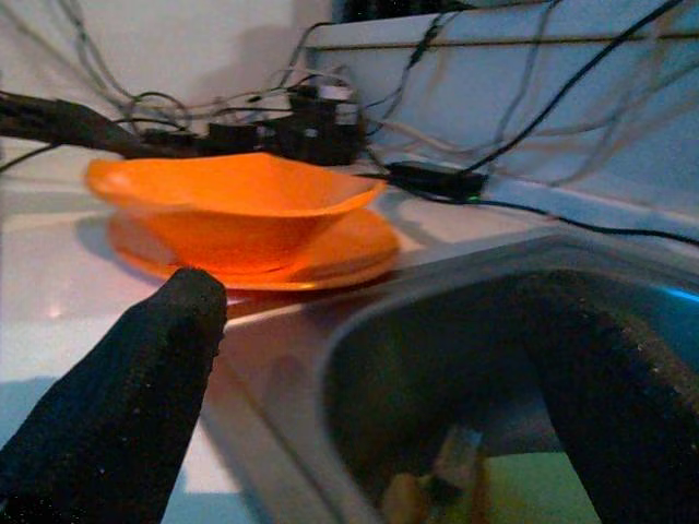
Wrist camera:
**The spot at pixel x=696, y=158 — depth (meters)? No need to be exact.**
Around 0.42 m.

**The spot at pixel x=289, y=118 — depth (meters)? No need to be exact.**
Around 0.64 m.

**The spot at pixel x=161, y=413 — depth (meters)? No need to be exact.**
Around 0.07 m.

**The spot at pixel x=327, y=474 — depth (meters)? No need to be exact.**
Around 0.15 m.

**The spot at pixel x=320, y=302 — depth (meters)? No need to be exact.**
Around 0.26 m.

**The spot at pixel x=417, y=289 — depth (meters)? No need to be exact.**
Around 0.29 m.

